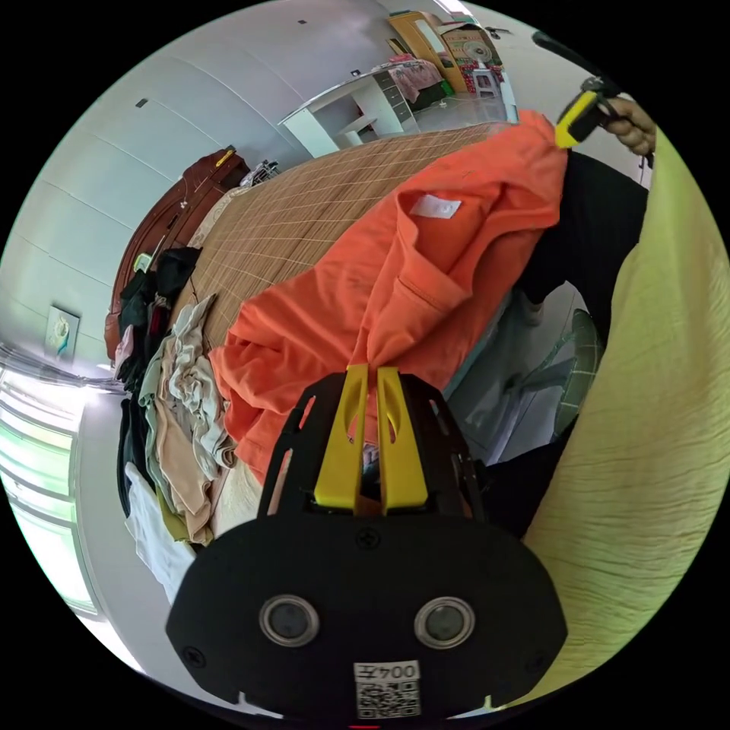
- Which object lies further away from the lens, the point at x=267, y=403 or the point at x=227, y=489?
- The point at x=227, y=489.
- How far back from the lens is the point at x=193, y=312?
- 0.630 meters.
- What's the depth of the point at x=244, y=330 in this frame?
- 0.323 meters.
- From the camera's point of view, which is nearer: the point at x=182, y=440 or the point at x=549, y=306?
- The point at x=182, y=440.
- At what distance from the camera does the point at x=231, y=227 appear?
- 1.017 meters.
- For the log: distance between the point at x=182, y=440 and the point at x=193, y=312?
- 0.462 meters.
